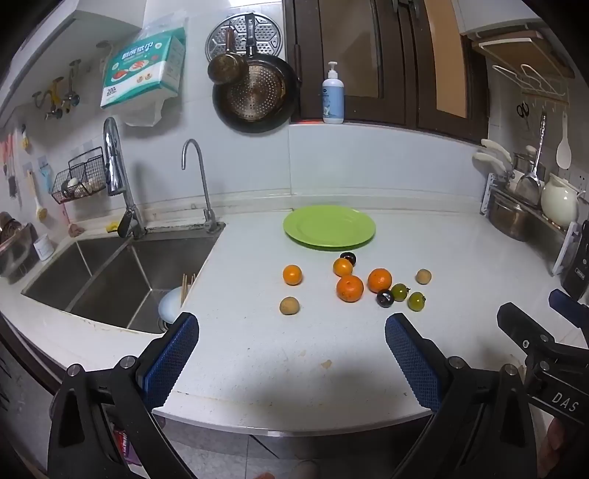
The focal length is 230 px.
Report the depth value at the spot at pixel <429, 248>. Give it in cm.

The camera is 45.1 cm from the spot at pixel <429, 248>.

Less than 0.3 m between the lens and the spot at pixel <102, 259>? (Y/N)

N

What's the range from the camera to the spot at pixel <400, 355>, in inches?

It's about 3.4 in away.

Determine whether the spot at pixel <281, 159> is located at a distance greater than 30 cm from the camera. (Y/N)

Y

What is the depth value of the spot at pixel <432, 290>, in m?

It's 0.338 m away.

